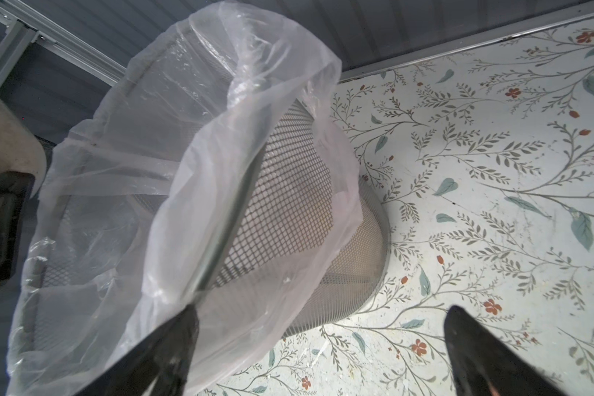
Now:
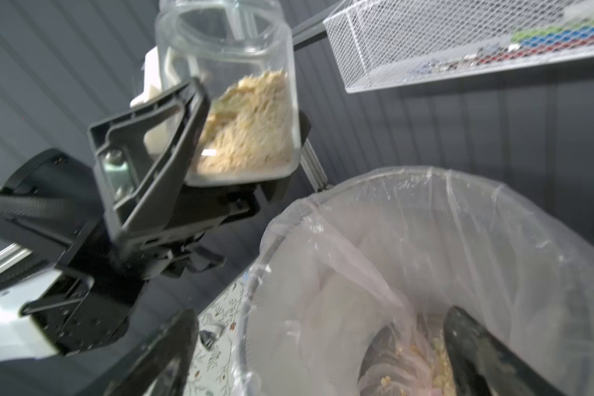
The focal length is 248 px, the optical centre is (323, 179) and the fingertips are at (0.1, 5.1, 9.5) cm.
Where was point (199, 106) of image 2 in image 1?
out of view
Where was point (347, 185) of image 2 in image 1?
[111, 98]
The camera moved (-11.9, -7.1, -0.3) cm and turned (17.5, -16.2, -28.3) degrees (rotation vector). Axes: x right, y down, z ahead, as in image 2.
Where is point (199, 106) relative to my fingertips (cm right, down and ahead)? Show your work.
Match in image 1: out of view, so can't triangulate
Estimated depth ≈ 11.7 cm
Right of the camera ≈ -5.8 cm
Down from the camera ≈ -3.2 cm
From the fingertips = (right, down, depth) − fingertips = (-5.8, -3.2, 11.7) − (0.1, 5.1, 9.5) = (-5.9, -8.3, 2.2) cm
Would the fingertips close on that exact spot? no
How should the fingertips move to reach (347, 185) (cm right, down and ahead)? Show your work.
Match in image 1: (111, 98)
Lens distortion: small
With the camera's turn undone = (111, 98) rotated by (-17.5, 16.2, 28.3) degrees = (252, 125)
Shift in x = 252 − 347 = -95 px
Pixels from centre = 252 − 323 = -71 px
Depth = (focal length × move right − pixels from centre × move ahead) / shift = (248 × (-11.9) − (-71) × (-0.3)) / (-95) = (-2951.2 − 21.3) / (-95) = -2972.5 / (-95) = 31.3 cm
Right of the camera = (x − centre x) × depth / focal length = (347 − 323) × 31.3 / 248 = 3.0 cm
Down from the camera = (y − centre y) × depth / focal length = (185 − 179) × 31.3 / 248 = 0.8 cm
From the fingertips = (right, down, depth) − fingertips = (3.0, 0.8, 31.3) − (0.1, 5.1, 9.5) = (2.9, -4.3, 21.8) cm
Would the fingertips close on that exact spot? no
